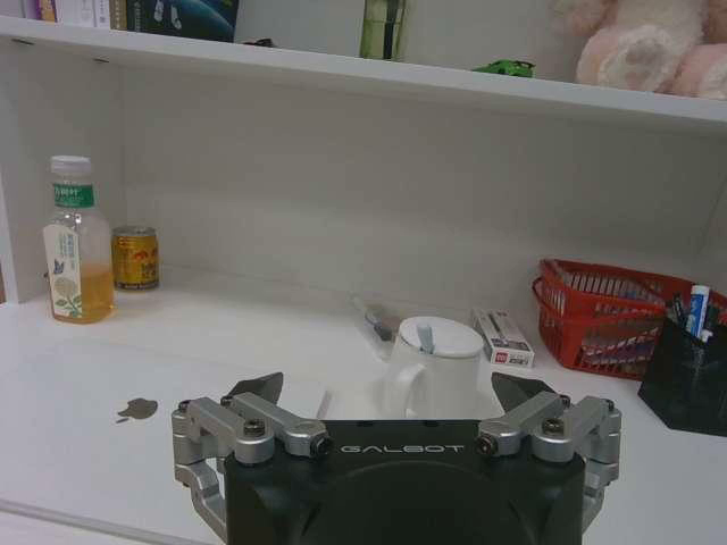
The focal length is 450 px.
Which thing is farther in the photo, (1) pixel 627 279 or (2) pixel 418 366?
(1) pixel 627 279

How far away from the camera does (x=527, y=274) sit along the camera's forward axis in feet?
2.453

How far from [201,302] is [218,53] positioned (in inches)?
14.01

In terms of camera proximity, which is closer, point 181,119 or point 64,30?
point 64,30

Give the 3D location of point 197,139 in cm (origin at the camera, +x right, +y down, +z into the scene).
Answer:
(-28.0, -23.2, 73.7)

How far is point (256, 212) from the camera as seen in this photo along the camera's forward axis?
2.510 feet

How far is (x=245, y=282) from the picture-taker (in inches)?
30.52

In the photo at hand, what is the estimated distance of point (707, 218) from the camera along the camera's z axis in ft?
2.263

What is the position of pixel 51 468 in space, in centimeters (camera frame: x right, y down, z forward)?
(-23.6, 14.2, 33.3)

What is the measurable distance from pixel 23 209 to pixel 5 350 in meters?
0.197

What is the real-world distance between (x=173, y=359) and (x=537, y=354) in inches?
19.17

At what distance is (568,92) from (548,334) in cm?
35.6

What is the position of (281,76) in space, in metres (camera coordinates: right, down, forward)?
(-0.109, -0.258, 0.568)

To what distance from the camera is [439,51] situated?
0.660 metres

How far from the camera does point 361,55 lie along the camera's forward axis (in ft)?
1.742

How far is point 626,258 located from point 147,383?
0.712m

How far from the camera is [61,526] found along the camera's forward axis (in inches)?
11.82

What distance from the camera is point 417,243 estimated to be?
752mm

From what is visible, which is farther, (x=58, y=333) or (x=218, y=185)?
(x=218, y=185)

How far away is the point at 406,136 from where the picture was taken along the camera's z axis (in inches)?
27.55

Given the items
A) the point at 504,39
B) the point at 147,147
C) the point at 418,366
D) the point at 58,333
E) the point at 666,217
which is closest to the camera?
the point at 418,366

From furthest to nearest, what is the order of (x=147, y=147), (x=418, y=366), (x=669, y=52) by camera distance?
1. (x=147, y=147)
2. (x=669, y=52)
3. (x=418, y=366)

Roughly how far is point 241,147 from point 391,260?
311 mm
